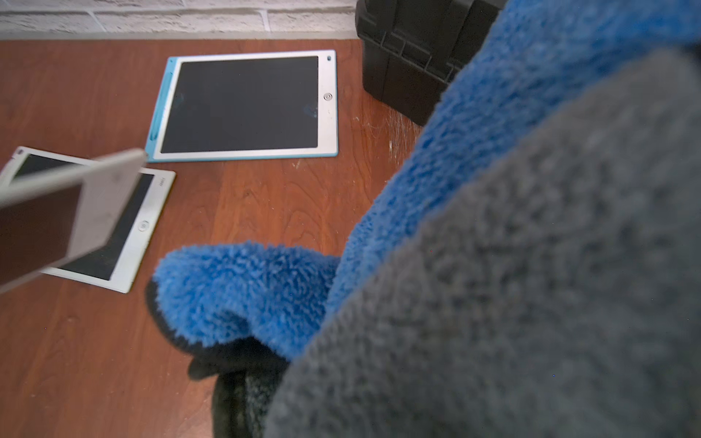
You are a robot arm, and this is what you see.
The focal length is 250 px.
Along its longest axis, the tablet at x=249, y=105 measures 27.6 cm.
